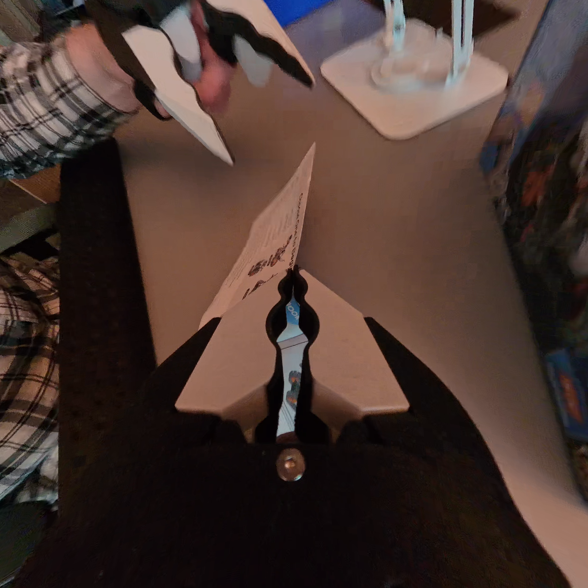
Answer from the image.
How far is the table at pixel (366, 203) from me, looking through this camera? 283 millimeters
How far is the point at (332, 286) from me, looking through this camera? 253 millimeters
How far is the point at (84, 382) from me, looking through this camera? 245 millimeters
How far is the point at (558, 38) from me, looking through this camera? 158 millimeters
